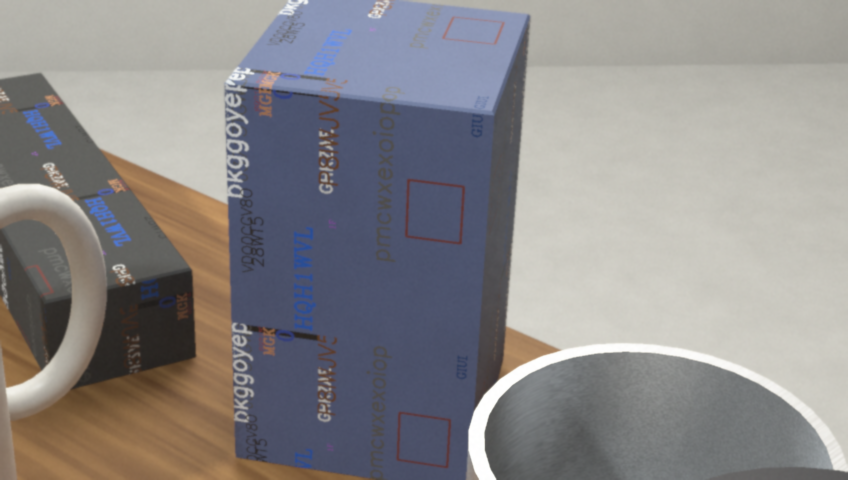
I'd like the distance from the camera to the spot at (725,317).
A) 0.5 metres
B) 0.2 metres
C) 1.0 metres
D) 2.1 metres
D
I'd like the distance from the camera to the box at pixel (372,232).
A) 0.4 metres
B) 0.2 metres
A
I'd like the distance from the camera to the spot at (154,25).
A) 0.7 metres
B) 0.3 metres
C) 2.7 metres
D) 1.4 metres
C
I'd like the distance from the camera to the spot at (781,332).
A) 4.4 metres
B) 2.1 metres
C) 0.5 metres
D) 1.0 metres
B
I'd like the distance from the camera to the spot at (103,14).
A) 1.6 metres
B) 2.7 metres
B
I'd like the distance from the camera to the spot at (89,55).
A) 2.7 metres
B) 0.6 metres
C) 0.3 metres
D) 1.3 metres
A
